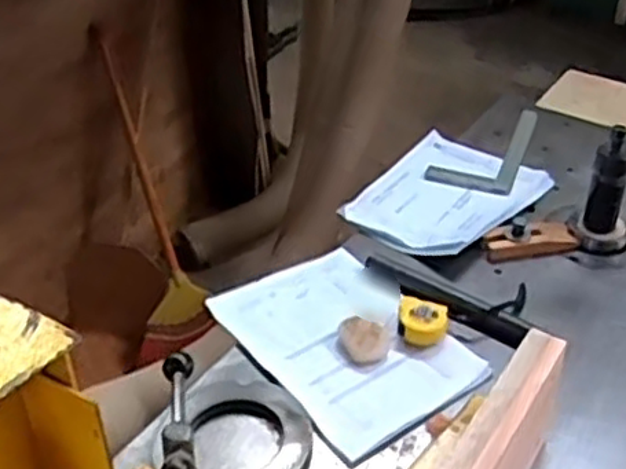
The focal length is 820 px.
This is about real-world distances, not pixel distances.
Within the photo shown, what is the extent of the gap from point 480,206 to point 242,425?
1.835 ft

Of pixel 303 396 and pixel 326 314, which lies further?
pixel 326 314

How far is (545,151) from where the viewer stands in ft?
4.701

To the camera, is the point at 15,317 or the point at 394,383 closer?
the point at 15,317

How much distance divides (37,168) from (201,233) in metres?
0.653

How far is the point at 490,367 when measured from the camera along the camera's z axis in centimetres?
96.5

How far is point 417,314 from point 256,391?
8.40 inches

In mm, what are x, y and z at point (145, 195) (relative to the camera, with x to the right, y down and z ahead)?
(-463, -111, 2364)

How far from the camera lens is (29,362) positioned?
47.3 cm

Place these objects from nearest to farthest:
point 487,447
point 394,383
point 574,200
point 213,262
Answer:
point 487,447, point 394,383, point 574,200, point 213,262

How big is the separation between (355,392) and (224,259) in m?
1.765

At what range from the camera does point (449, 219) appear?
1.220 meters

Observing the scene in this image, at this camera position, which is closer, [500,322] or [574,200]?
[500,322]

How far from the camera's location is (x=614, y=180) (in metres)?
1.121

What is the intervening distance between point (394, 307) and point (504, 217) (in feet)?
0.874

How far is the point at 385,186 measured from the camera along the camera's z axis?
1.314 meters

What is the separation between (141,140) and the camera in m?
2.472

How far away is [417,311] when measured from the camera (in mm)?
995

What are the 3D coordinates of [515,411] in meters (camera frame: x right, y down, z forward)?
(0.181, 0.158, 0.725)

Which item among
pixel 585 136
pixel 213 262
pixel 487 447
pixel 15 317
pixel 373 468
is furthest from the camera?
pixel 213 262

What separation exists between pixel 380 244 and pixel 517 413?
1.506ft

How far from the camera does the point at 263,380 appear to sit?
36.87 inches

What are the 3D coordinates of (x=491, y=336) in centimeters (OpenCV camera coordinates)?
(22.1, 12.5, 99.7)
